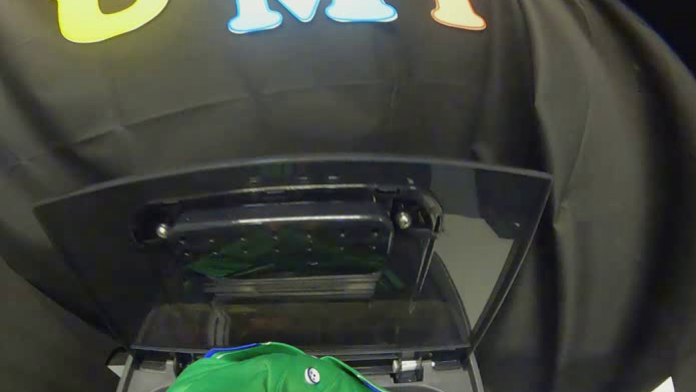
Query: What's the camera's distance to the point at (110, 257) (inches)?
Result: 8.1 inches
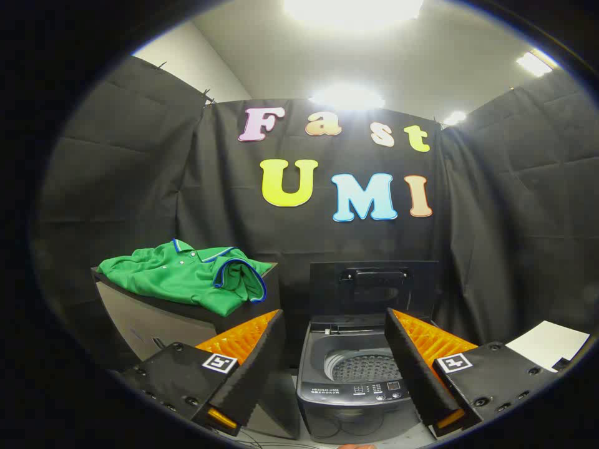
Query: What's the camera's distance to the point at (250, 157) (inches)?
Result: 43.8 inches
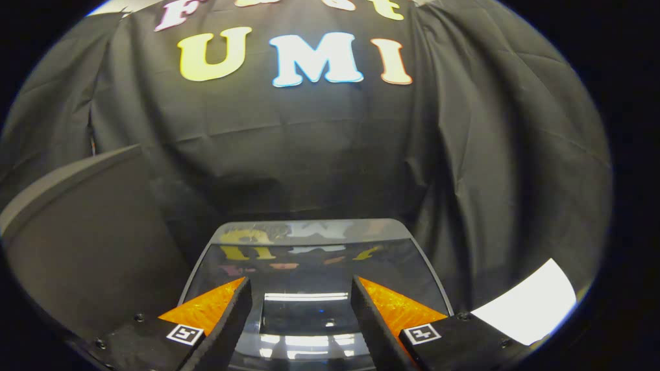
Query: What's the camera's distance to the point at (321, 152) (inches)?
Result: 32.9 inches
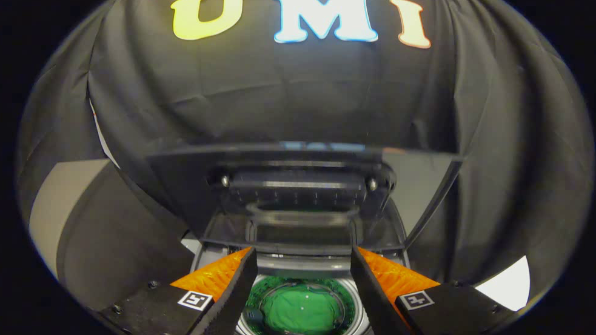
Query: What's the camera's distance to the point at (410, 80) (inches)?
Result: 24.6 inches
